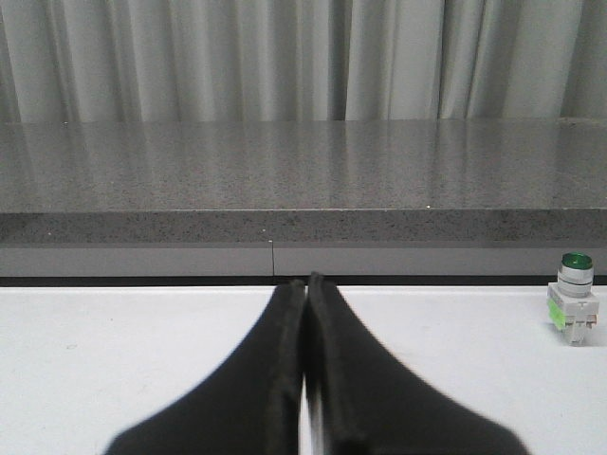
How far from pixel column 285, row 236 is pixel column 328, row 225? I need it in cm. Answer in a sentence. From pixel column 328, row 225 to pixel column 285, row 236 it is 5.1 cm.
From this vantage point, how far off is pixel column 165, row 120? I need it in cm. Answer in a sentence. The distance between the lens and pixel column 165, row 120 is 115.3 cm.
What distance separates pixel column 510, row 57 from the camera? I need it in cm. Tell me briefly. The depth at pixel column 510, row 57 is 110.7 cm.
Depth ordering question: pixel column 192, row 354 in front of pixel column 328, row 225 relative to the camera? (yes/no) yes
Figure out whether pixel column 539, row 61 or pixel column 120, row 206 is nearer the camera. Answer in a sentence. Between pixel column 120, row 206 and pixel column 539, row 61, the one closer to the camera is pixel column 120, row 206.
What depth would a depth sensor at the camera report for pixel column 285, row 236? I need it in cm. Answer in a sentence. The distance from the camera to pixel column 285, row 236 is 52.9 cm.
